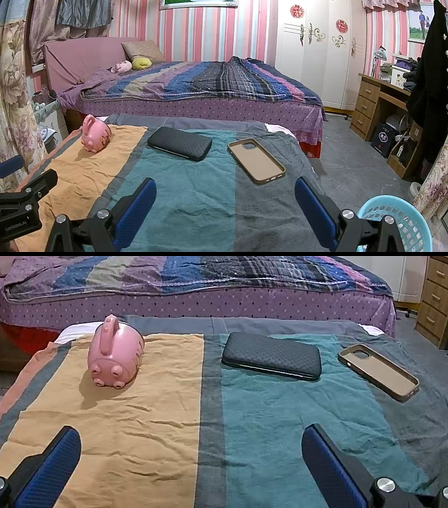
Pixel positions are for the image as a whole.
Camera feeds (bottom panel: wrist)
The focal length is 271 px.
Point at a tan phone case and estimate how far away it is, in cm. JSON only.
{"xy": [378, 372], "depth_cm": 35.8}
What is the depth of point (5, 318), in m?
1.033
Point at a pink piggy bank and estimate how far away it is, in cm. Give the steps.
Location: (116, 355)
Endpoints: (104, 386), (125, 323)
Size in pixels = √((125 - 104)² + (386 - 323)²) = 66 px
Real size ≈ 9.1 cm
Depth = focal length × real size / size in pixels = 271 × 9.1 / 66 = 37.4 cm
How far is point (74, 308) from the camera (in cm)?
99.1
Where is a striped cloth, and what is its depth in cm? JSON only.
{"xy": [146, 425], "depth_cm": 30.0}
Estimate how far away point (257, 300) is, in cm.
93.1
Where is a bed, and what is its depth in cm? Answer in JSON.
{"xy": [190, 267], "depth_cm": 98.7}
